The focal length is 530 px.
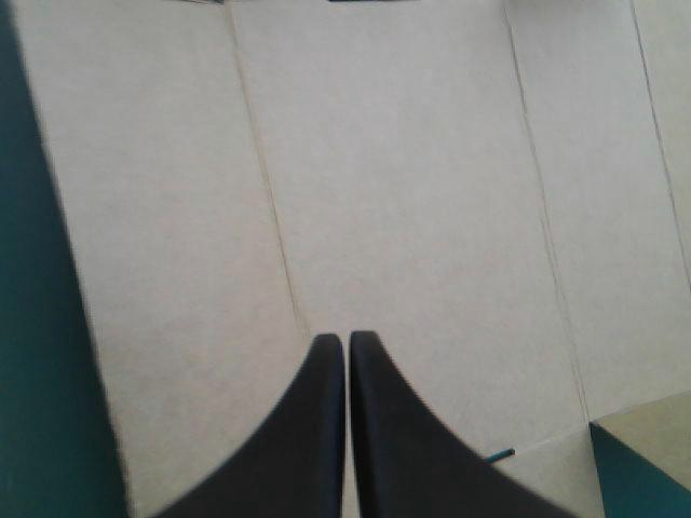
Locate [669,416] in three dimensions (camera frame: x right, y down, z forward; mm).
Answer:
(227, 128, 373)

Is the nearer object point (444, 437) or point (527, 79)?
point (444, 437)

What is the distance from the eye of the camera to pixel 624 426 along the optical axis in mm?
362

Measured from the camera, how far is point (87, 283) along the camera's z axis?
24.9 cm

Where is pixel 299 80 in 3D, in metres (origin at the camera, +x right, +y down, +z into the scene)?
(-0.023, -0.083, 0.292)

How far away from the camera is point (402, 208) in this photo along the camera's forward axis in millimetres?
313

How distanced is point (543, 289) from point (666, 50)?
210 millimetres

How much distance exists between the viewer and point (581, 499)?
358 mm

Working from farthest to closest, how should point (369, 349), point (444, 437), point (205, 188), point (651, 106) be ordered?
point (651, 106) → point (205, 188) → point (369, 349) → point (444, 437)

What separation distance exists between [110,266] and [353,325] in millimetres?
129

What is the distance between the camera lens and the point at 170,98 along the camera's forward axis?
0.871ft

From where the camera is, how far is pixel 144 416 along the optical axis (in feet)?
0.840

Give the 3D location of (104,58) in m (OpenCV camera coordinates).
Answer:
(-0.112, -0.082, 0.255)

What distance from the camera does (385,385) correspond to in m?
0.091

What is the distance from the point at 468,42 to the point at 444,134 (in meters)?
0.061

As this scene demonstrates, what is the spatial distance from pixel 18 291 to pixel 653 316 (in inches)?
15.72

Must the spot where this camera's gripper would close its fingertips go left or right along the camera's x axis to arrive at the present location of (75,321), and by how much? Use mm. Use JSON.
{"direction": "left", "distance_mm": 123}

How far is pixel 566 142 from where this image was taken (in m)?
0.363

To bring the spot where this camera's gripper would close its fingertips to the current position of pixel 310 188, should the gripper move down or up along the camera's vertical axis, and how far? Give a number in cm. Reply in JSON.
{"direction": "up", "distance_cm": 5.6}

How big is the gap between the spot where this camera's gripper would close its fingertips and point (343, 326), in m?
0.178

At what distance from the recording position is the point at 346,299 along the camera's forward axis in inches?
11.72

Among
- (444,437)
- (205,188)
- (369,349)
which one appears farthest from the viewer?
(205,188)

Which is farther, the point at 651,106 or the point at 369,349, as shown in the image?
the point at 651,106

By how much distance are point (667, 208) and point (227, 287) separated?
12.92 inches

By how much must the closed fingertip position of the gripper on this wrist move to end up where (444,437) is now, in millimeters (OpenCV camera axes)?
(13, -2, -44)

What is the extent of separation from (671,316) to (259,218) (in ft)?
1.037
